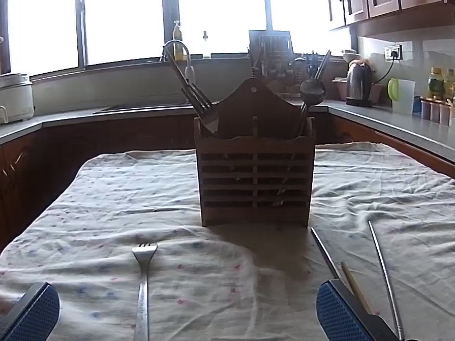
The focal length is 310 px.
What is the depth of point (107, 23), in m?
1.97
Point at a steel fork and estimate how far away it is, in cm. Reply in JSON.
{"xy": [144, 252], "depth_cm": 33.3}
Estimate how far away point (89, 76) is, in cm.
192.2
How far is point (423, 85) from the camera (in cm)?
119.1
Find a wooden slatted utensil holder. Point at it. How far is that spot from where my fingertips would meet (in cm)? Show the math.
Where the fingertips would meet: pixel (183, 274), depth: about 13.1 cm
Wooden slatted utensil holder: pixel (254, 169), depth: about 37.2 cm
Ahead = object depth - fingertip depth = 37.2 - 13.1 = 24.1 cm
Right of the fingertips: about 8.5 cm
Down from the fingertips: about -6.2 cm
Straight-line distance = sqrt(ahead^2 + right^2 + down^2) = sqrt(24.1^2 + 8.5^2 + (-6.2)^2) = 26.3 cm
